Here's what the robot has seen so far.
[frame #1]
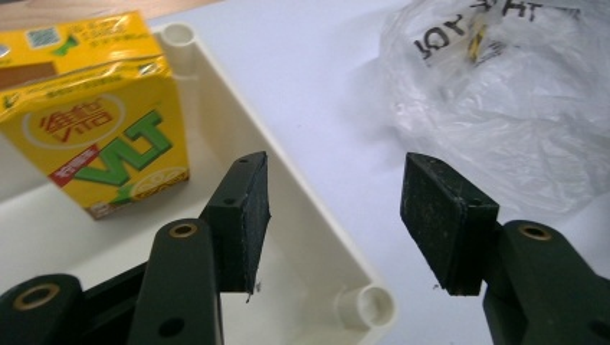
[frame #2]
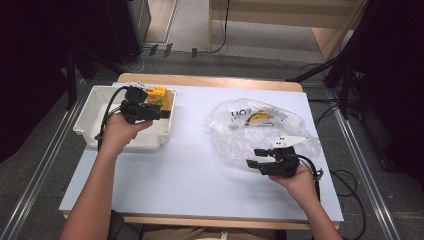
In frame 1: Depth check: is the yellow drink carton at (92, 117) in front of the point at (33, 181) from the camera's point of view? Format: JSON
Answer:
{"value": true}
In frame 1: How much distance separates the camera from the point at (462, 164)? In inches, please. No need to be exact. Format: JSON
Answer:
{"value_in": 10}
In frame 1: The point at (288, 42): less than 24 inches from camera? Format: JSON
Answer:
{"value": true}
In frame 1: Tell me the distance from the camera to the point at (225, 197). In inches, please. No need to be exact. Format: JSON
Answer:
{"value_in": 3}
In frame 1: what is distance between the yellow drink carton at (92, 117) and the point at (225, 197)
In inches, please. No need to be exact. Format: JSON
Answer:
{"value_in": 3}
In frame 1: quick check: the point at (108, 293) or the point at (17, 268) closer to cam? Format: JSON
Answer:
{"value": "point at (108, 293)"}
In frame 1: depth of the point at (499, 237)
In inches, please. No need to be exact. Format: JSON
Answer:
{"value_in": 3}
